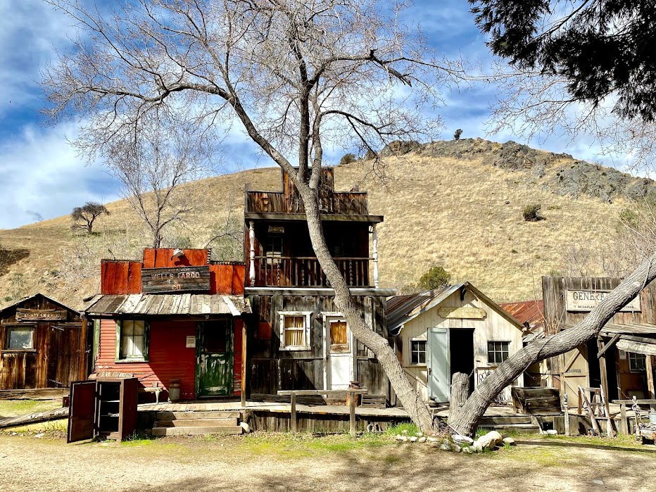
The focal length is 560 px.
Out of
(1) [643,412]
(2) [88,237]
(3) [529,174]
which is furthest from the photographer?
(3) [529,174]

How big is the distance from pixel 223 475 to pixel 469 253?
129 ft

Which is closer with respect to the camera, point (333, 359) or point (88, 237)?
point (333, 359)

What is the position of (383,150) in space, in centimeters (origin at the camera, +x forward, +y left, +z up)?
(1476, -147, 251)

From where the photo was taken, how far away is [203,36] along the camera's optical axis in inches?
486

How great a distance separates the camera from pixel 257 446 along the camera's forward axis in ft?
37.4

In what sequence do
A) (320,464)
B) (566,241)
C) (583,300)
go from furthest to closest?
(566,241)
(583,300)
(320,464)

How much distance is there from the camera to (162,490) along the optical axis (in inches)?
318

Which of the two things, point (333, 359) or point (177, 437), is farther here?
point (333, 359)

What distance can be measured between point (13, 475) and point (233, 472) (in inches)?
132

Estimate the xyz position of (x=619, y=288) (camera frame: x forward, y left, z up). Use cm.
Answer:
(1101, -570, -83)

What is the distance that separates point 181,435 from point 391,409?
539 cm

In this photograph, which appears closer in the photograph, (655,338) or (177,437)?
(177,437)

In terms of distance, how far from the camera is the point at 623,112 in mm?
10271

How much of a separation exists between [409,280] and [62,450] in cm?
3251

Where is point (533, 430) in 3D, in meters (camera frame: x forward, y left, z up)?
(13.32, -4.87, -4.36)

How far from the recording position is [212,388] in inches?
631

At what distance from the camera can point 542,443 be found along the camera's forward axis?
471 inches

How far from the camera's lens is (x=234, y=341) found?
16.3m

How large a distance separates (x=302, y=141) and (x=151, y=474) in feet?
25.1

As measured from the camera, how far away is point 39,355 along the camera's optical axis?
58.1 feet

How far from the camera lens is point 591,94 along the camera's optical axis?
10.0 meters

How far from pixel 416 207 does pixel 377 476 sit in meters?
51.8
